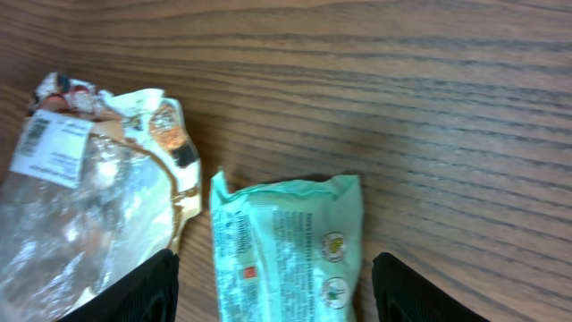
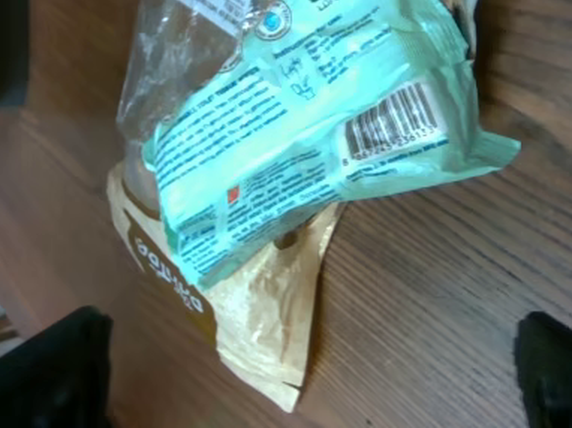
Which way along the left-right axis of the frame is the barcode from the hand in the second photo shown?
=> Right
